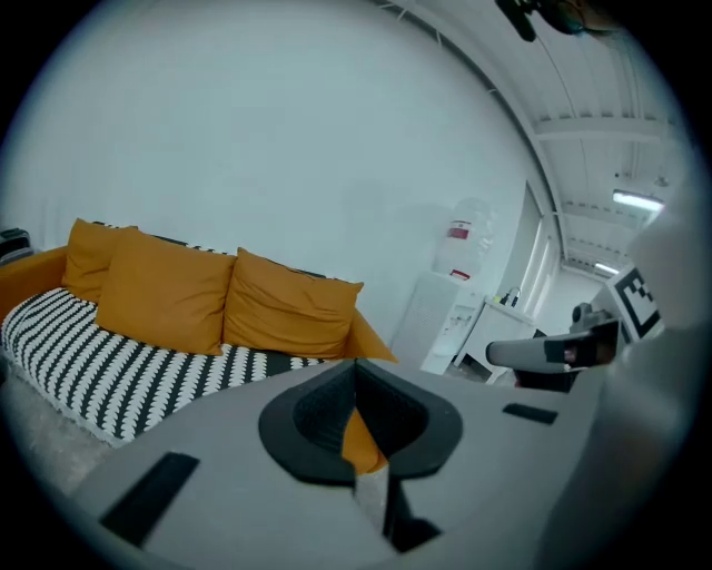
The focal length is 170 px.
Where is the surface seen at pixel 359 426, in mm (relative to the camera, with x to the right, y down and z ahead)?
(13, 422, 395)

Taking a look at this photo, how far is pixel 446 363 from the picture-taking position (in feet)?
3.09

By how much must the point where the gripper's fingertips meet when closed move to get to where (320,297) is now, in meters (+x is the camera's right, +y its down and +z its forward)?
(-0.140, 0.013, 0.525)

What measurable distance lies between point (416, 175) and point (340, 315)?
85.2 cm

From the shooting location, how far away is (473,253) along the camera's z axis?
2.646ft

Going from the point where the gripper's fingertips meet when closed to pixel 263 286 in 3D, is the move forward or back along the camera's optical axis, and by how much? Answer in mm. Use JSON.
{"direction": "forward", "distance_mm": 440}

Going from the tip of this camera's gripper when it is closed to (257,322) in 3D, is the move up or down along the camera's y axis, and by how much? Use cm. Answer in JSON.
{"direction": "down", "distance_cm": 9.5}

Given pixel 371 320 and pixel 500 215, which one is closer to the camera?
pixel 371 320

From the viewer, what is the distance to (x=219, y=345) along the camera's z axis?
46.6cm

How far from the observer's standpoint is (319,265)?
2.582 feet

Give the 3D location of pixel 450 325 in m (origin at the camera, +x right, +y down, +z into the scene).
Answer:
(0.512, 0.245, 0.828)

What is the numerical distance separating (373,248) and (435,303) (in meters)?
0.46

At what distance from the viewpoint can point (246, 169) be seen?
543mm

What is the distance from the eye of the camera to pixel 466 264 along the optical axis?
83.5cm

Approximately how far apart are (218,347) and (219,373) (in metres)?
0.10

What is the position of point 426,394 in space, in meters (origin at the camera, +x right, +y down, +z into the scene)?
(0.030, 0.049, 0.060)

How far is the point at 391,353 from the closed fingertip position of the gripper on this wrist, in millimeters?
515

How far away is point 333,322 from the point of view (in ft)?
2.10

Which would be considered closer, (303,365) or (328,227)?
(303,365)

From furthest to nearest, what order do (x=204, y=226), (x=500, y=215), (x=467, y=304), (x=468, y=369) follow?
(x=468, y=369)
(x=500, y=215)
(x=467, y=304)
(x=204, y=226)

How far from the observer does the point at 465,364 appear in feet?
5.27

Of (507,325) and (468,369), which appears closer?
(507,325)

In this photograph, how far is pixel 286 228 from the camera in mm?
684

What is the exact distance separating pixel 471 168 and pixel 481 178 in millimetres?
149

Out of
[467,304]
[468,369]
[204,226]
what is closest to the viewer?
[204,226]

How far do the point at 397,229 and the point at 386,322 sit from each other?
0.56 metres

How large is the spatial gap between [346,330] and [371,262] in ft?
1.26
